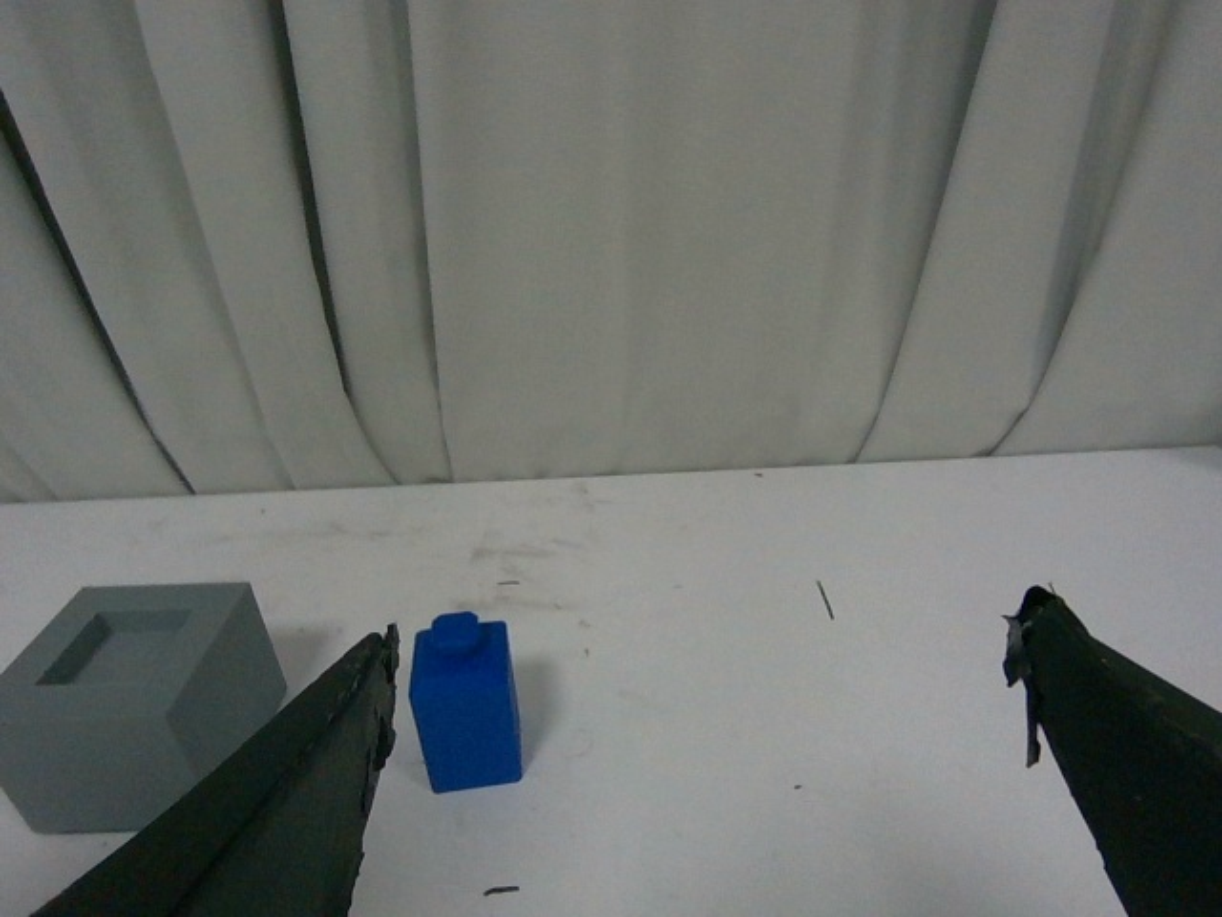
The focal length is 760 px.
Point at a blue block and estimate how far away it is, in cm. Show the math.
Position in the image: (468, 709)
Endpoints: (410, 707), (516, 694)
Size in the image = √((516 − 410)² + (707 − 694)²) = 107 px
Physical size ≈ 4.8 cm
Depth = focal length × physical size / size in the image = 760 × 4.8 / 107 = 34.1 cm
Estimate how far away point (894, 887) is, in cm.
33.1
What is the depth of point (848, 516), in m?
0.578
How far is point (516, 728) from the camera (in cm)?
36.5
